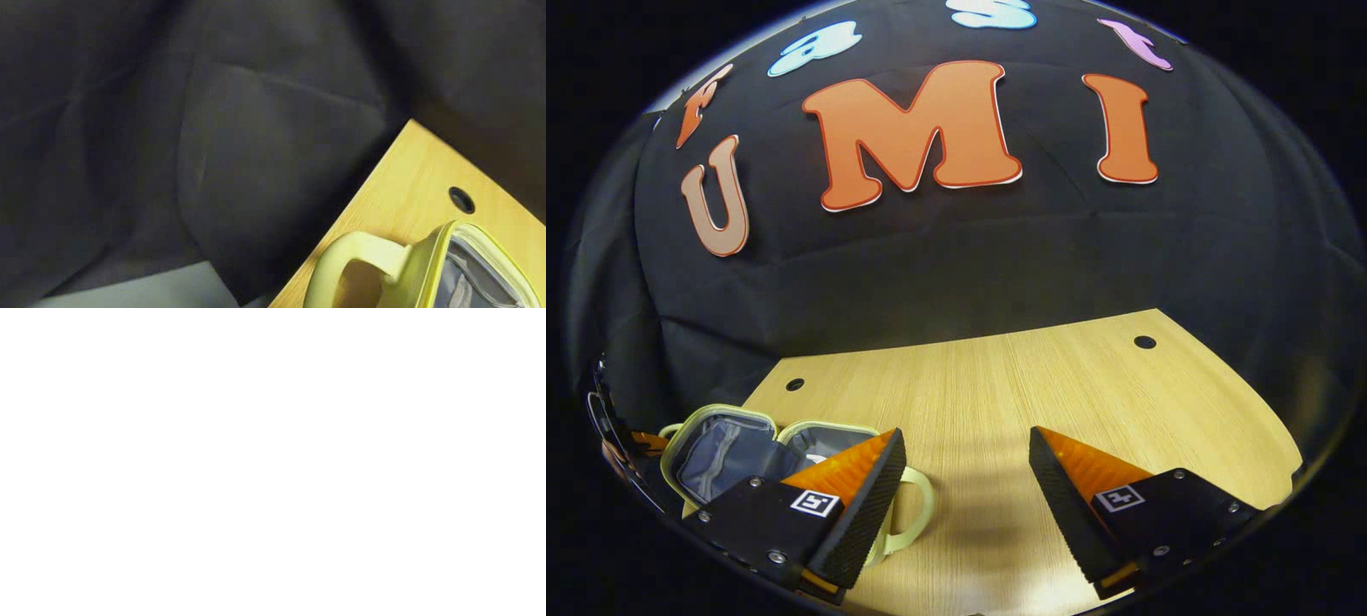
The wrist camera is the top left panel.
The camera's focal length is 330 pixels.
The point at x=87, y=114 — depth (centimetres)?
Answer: 46.5 centimetres
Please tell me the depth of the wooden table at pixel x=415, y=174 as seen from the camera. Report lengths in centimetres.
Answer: 45.4 centimetres
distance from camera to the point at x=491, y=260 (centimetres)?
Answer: 23.6 centimetres
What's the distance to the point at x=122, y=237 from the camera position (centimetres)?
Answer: 76.8 centimetres
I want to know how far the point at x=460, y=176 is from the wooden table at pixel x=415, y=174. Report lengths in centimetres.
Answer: 12.3 centimetres
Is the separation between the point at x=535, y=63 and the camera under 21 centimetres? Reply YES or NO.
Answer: NO
